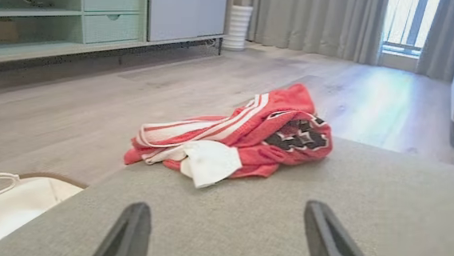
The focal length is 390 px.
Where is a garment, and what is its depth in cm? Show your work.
Pixel: (273, 132)
Edge pixels: (160, 162), (321, 119)
Span in the image = √((321 − 160)² + (162 − 119)²) = 167 px
Actual span ≈ 17.4 cm
Distance from the camera = focal length × actual span / span in the image = 390 × 17.4 / 167 = 40.6 cm
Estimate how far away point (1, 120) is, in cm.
144.7
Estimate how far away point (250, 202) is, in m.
0.351
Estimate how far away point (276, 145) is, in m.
0.411
